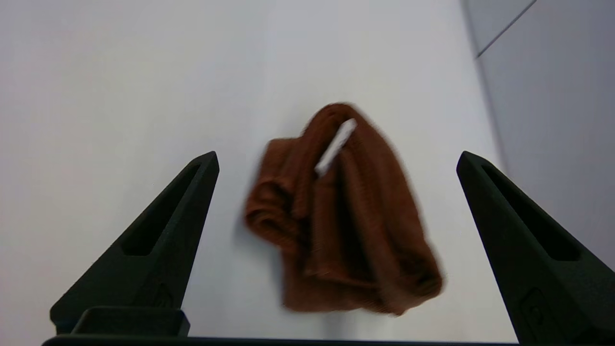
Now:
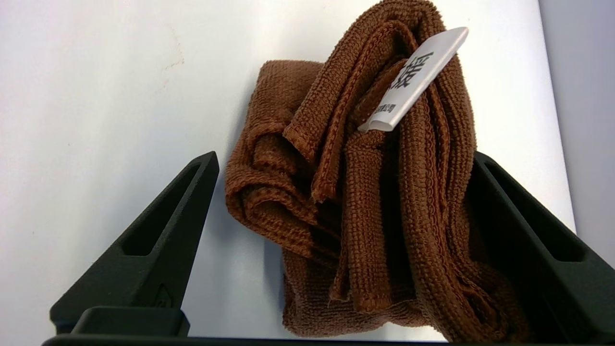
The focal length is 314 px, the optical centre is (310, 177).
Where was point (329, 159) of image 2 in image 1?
[301, 192]
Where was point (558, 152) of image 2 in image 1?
hidden
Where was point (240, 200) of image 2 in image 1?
[249, 220]
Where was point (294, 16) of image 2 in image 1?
[290, 106]
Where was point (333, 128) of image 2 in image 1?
[302, 175]
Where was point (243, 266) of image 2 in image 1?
[254, 266]
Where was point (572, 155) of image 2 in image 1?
hidden
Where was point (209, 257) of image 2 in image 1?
[233, 259]
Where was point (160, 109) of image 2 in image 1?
hidden
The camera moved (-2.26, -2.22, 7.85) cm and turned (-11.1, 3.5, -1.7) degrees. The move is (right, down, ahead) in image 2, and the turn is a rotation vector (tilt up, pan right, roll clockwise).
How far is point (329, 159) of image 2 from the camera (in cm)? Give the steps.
Match in image 1: (301, 192)
Lens distortion: small
Without the rotation = (301, 192) rotated by (11.1, -3.5, 1.7) degrees = (282, 130)
Shift in x = 282 - 329 = -47 px
Pixels from centre = 282 - 310 = -28 px
Depth = (focal length * move right - pixels from centre * move ahead) / shift = (314 * (-2.26) - (-28) * 7.85) / (-47) = (-709.64 - (-219.8)) / (-47) = -489.84 / (-47) = 10.4 cm
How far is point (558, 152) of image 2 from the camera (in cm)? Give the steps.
Match in image 1: hidden, so can't triangulate
Estimated depth ~ 26.6 cm
